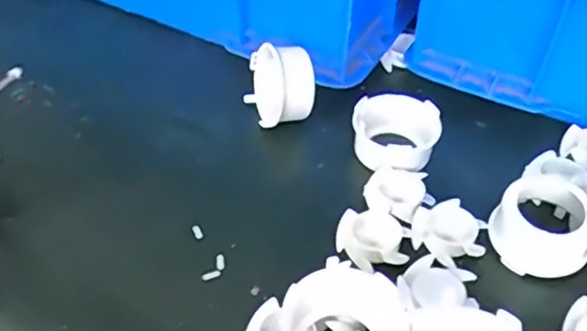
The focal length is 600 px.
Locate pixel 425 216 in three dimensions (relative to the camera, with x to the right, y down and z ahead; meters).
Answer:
(0.076, 0.029, 0.342)

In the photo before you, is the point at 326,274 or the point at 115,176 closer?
the point at 326,274

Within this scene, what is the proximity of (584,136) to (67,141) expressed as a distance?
13.28 inches

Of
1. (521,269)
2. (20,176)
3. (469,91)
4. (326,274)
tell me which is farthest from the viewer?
(469,91)

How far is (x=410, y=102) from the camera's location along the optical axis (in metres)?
0.385

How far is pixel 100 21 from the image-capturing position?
51.2cm

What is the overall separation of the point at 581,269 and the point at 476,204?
2.56 inches

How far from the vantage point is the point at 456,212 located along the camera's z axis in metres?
0.342

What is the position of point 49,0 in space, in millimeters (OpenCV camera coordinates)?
(-220, -149, 539)

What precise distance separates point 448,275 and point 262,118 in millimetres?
164

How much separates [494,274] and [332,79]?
0.172 meters

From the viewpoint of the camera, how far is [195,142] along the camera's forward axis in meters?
0.397

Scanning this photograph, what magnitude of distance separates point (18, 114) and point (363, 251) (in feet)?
0.820

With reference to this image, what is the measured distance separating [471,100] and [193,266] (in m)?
0.233

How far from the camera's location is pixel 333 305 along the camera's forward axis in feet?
0.944

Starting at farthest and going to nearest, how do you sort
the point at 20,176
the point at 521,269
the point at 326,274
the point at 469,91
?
the point at 469,91 > the point at 20,176 > the point at 521,269 > the point at 326,274

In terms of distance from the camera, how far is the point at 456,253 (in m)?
0.329

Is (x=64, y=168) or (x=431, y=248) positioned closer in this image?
(x=431, y=248)

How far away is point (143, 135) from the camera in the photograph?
0.404 m

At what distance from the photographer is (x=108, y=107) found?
416 millimetres

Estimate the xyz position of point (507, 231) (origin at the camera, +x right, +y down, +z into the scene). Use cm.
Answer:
(11.8, 3.7, 32.9)

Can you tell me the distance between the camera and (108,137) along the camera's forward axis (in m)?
0.403
